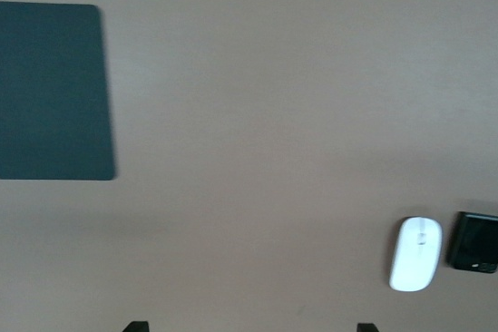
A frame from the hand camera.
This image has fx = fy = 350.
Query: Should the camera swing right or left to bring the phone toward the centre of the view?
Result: Right
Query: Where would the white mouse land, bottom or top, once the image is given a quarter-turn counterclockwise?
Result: Top
